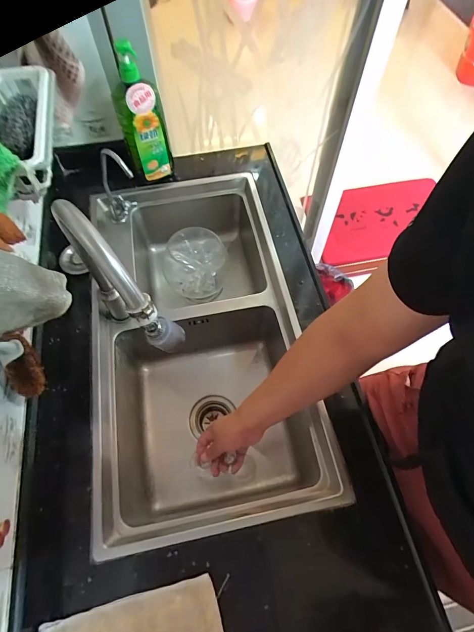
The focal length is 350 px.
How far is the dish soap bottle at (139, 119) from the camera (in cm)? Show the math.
Edge pixels: (121, 38), (157, 181)
Real size ~ 31.0 cm
Size in the image = sqrt((157 - 121)**2 + (181 - 38)**2) = 147 px
Distance from the camera = focal length * real size / size in the image = 350 * 31.0 / 147 = 73.8 cm
